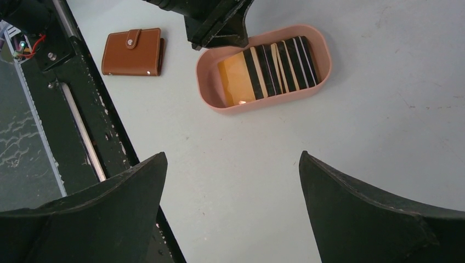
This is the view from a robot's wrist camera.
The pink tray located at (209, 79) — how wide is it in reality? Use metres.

0.107 m

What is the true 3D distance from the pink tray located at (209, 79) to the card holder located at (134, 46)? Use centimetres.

14.9 cm

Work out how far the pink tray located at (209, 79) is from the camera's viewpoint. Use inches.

14.7 in

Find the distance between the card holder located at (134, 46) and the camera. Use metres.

0.403 m

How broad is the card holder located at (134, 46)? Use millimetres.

107 mm

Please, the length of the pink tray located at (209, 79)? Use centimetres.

19.1 cm

